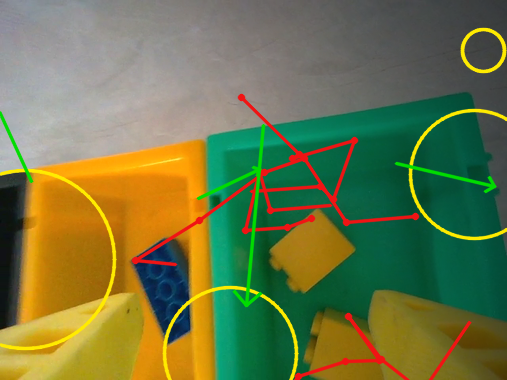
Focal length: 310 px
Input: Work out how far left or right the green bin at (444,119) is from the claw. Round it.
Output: 8 centimeters to the right
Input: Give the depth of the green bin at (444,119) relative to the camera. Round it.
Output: 13 centimeters
